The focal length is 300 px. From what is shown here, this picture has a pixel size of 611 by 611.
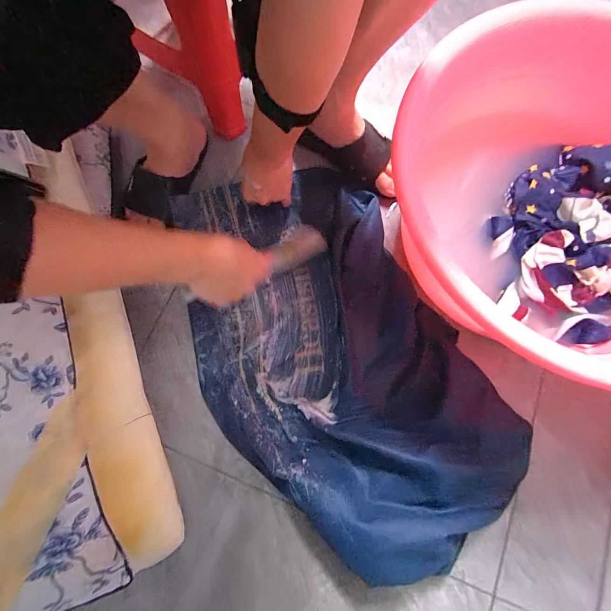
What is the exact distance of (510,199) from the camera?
1.487ft

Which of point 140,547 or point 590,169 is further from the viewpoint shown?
point 590,169

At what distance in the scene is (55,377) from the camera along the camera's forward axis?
13.12 inches

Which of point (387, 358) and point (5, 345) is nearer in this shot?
point (5, 345)

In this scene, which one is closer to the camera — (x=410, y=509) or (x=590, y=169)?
(x=410, y=509)

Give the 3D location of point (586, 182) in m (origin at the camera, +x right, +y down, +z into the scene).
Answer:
(0.416, -0.182, 0.445)

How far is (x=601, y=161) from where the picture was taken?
0.442m

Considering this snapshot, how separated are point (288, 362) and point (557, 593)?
0.489 metres

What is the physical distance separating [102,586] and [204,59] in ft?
2.272

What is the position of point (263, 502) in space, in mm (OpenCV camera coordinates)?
(-60, 281, 430)

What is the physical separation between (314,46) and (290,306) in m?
0.329

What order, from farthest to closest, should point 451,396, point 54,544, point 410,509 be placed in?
1. point 451,396
2. point 410,509
3. point 54,544

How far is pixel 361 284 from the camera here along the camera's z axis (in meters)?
0.489

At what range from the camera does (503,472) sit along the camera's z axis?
382 millimetres

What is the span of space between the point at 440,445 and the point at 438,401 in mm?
57

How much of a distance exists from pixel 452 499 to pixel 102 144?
0.743 meters

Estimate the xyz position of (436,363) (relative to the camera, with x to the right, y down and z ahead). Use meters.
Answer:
(0.196, 0.087, 0.449)

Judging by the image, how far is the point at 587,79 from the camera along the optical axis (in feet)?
1.470

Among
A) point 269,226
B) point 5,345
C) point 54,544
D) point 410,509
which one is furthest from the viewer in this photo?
point 269,226

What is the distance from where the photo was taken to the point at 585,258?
42.6 cm

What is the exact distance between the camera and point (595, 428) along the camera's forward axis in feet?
1.535

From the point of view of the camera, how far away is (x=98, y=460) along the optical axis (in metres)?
0.338

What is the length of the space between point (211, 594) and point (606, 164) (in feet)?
2.711
